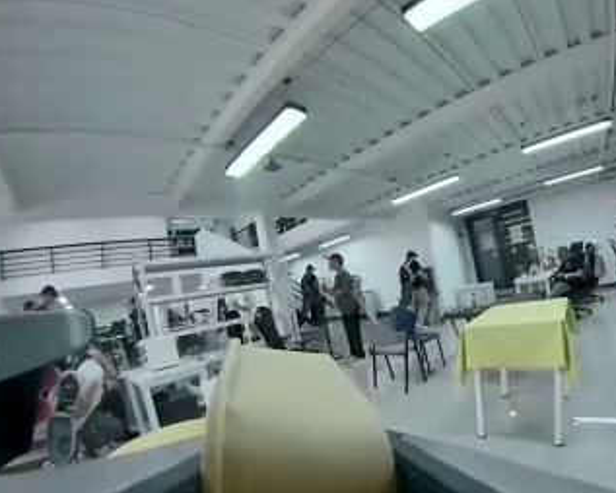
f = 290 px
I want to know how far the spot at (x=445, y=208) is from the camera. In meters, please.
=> 5.363 meters.
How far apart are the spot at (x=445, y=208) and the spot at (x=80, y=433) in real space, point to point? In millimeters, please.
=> 6356 millimeters.
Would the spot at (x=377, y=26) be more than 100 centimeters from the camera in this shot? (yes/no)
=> Yes.
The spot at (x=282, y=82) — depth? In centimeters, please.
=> 234.3 centimeters.
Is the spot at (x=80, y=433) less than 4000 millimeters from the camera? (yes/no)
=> Yes.
